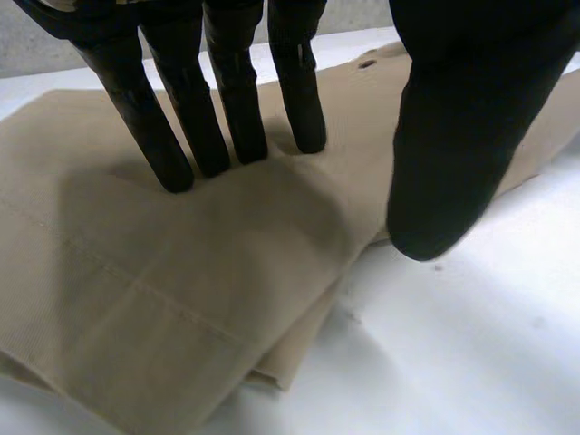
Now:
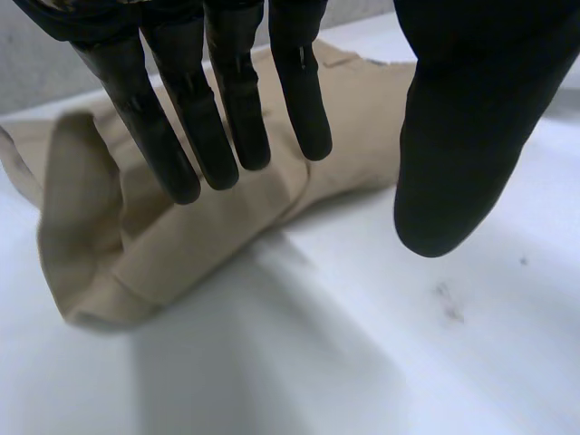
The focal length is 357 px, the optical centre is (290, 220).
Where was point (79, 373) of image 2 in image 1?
out of view
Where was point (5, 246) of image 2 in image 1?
out of view
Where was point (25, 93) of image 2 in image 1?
out of view
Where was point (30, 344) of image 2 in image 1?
out of view
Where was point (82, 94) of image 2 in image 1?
[50, 72]
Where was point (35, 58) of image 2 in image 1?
out of view
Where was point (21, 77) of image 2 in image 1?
out of view
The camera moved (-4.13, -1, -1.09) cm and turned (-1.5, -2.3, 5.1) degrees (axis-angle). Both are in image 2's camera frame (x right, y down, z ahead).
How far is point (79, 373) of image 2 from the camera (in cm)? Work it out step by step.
Same point in image 1: out of view, so can't triangulate
Depth by eye ~ 26.2 cm
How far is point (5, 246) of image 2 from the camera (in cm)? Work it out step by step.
Same point in image 1: out of view, so can't triangulate
Depth by eye ~ 34.7 cm
